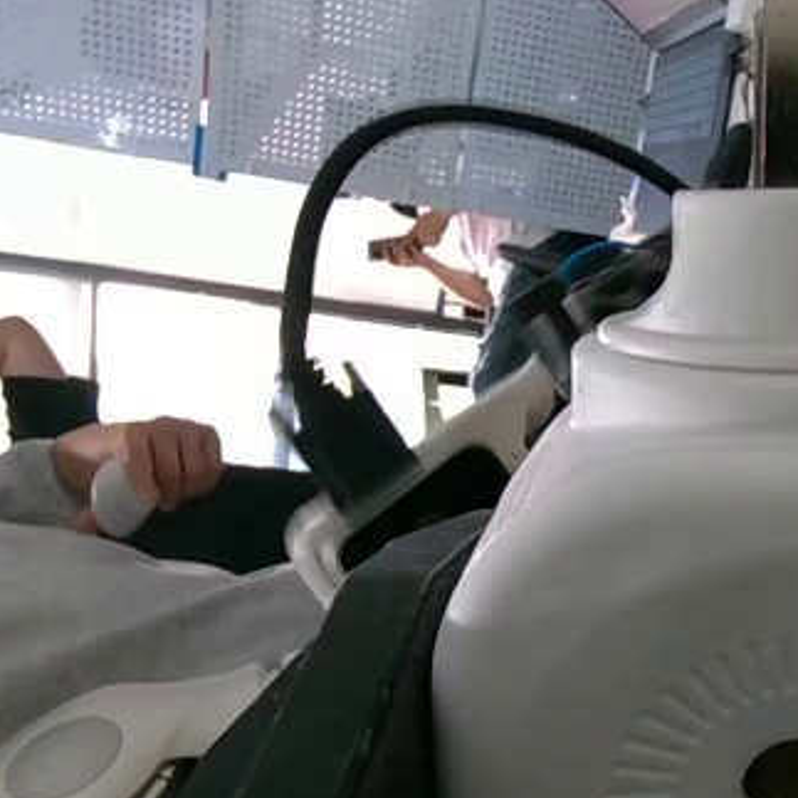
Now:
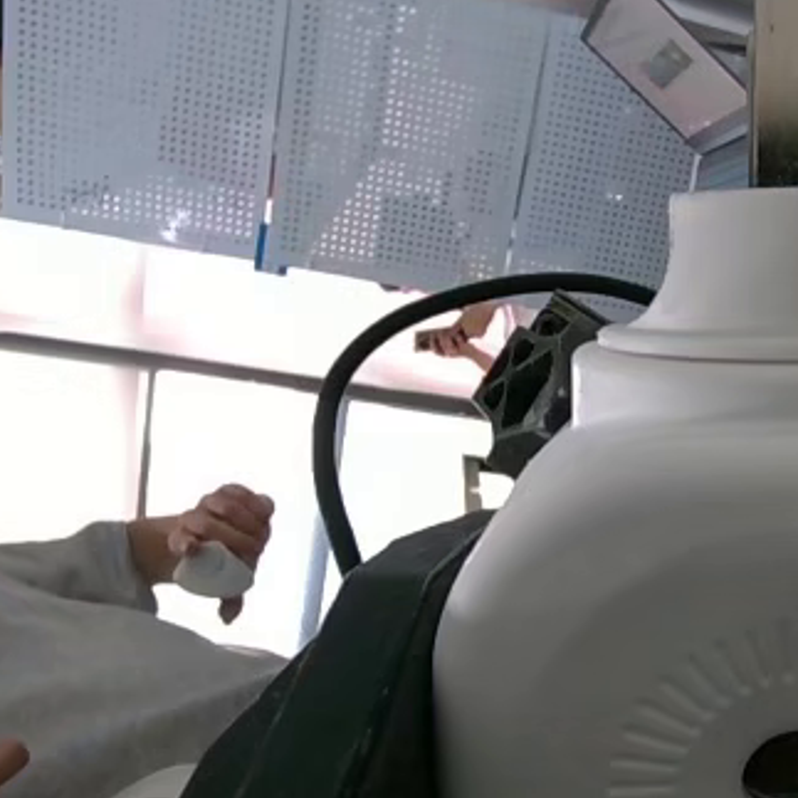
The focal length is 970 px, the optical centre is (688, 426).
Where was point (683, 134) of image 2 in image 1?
[639, 31]
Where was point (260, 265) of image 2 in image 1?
[198, 170]
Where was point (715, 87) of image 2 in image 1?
out of view
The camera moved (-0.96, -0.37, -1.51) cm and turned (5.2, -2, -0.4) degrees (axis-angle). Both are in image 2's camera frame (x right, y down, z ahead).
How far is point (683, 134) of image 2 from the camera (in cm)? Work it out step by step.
Same point in image 1: (639, 31)
Lens distortion: small
With the camera's turn undone = (639, 31) rotated by (-5.2, 2, 0.4) degrees = (676, 130)
Shift in x = 676 - 683 = -7 px, too small to triangulate
Depth by eye ≈ 128.8 cm
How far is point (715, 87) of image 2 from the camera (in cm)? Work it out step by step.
Same point in image 1: out of view, so can't triangulate
Depth by eye ≈ 111.6 cm
